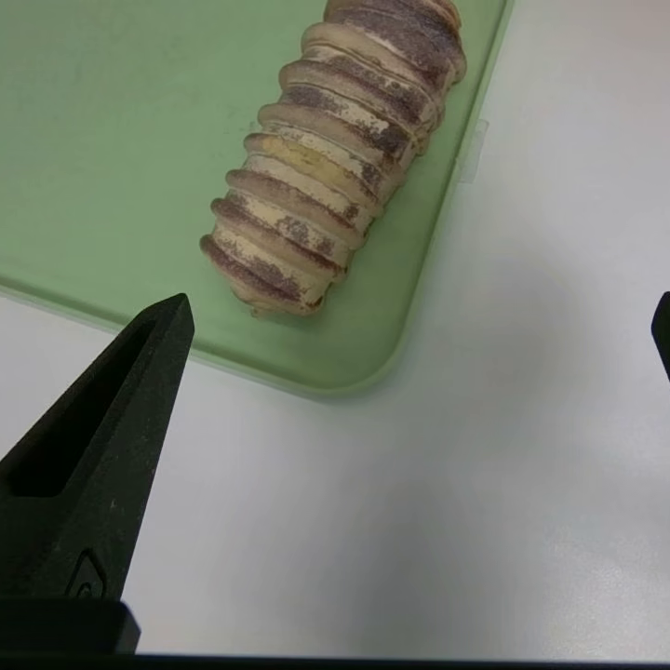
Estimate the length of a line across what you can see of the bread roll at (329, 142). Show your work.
Real size ≈ 6.4 cm
Edges: (266, 104), (400, 186)
Apparent size = √((400 - 266)² + (186 - 104)²) = 157 px
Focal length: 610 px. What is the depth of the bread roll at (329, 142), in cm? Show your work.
Distance = focal length · real size / apparent size = 610 · 6.4 / 157 = 24.9 cm
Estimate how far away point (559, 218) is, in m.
0.257
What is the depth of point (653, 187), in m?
0.251
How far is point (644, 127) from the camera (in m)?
0.256
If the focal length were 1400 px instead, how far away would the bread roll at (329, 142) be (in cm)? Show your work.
Distance = focal length · real size / apparent size = 1400 · 6.4 / 157 = 57.1 cm
